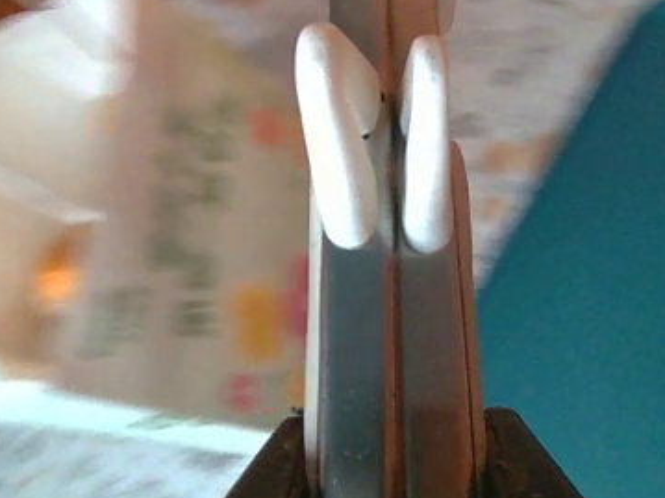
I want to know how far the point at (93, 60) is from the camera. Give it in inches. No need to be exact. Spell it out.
sixteen inches
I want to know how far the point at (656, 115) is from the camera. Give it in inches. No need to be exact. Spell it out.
seventeen inches
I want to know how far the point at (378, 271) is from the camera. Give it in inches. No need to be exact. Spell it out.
three inches
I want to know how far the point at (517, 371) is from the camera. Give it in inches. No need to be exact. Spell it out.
eighteen inches
